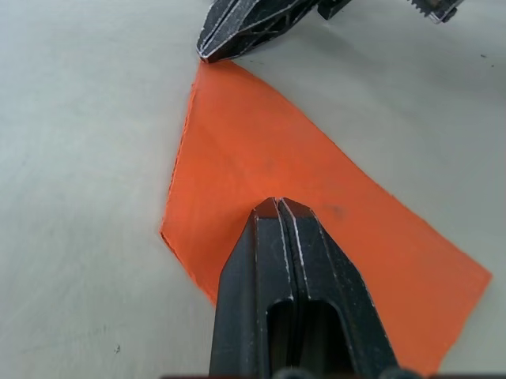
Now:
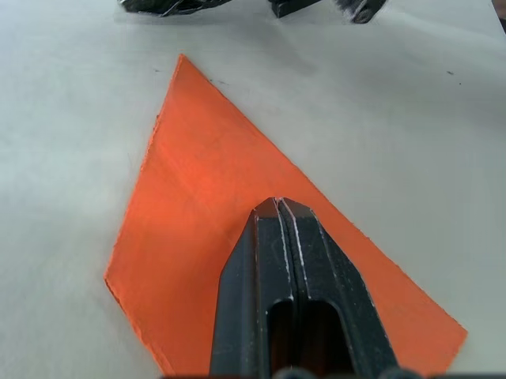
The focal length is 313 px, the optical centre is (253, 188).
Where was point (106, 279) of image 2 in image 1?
[162, 232]
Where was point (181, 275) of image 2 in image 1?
[227, 231]
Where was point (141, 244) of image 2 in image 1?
[192, 202]
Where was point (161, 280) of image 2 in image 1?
[210, 234]
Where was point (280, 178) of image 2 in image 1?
[315, 151]
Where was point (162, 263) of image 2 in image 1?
[210, 219]
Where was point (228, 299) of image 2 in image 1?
on the gripper
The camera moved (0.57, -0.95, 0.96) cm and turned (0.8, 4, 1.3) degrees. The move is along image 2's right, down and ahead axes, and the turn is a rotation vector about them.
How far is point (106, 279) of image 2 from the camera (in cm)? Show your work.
Same point in image 1: (162, 232)
Lens distortion: small
Corrected for the turn = (162, 232) rotated by (-0.8, -4, -1.3) degrees = (139, 240)
Parallax in y = 240 - 279 = -39 px
Pixels from centre = 240 - 188 = 52 px
Depth = (focal length * move down - pixels from centre * move ahead) / parallax = (313 * (-0.95) - 52 * 0.96) / (-39) = (-297.35 - 49.92) / (-39) = -347.27 / (-39) = 8.9 cm
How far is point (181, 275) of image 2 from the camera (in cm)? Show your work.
Same point in image 1: (227, 231)
Lens distortion: small
Corrected for the turn = (227, 231) rotated by (-0.8, -4, -1.3) degrees = (206, 237)
Parallax in y = 237 - 275 = -38 px
Pixels from centre = 237 - 188 = 49 px
Depth = (focal length * move down - pixels from centre * move ahead) / parallax = (313 * (-0.95) - 49 * 0.96) / (-38) = (-297.35 - 47.04) / (-38) = -344.39 / (-38) = 9.1 cm
